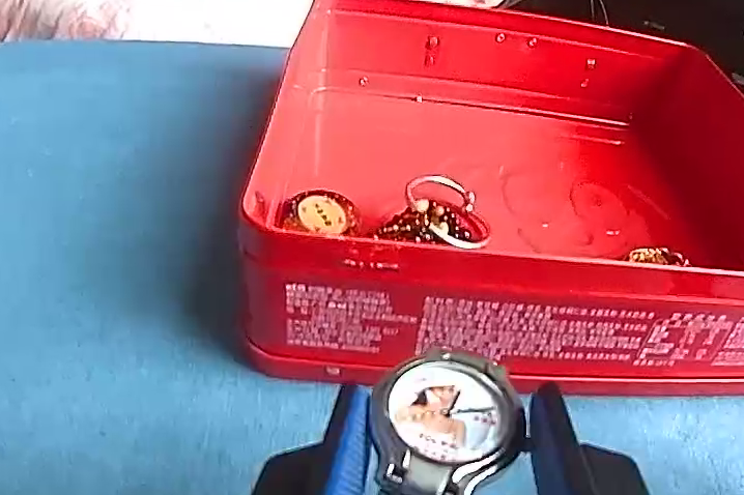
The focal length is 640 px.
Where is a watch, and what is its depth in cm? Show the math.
Position in the image: (450, 412)
Endpoints: (377, 468), (502, 470)
Size in the image = sqrt((502 - 377)^2 + (470 - 468)^2) = 125 px
Real size: about 2.1 cm
Depth = focal length * real size / size in the image = 640 * 2.1 / 125 = 10.8 cm
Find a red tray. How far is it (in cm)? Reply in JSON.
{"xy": [594, 146], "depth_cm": 38.7}
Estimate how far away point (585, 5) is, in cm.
190.0
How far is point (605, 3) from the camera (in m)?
1.910
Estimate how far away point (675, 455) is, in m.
0.220
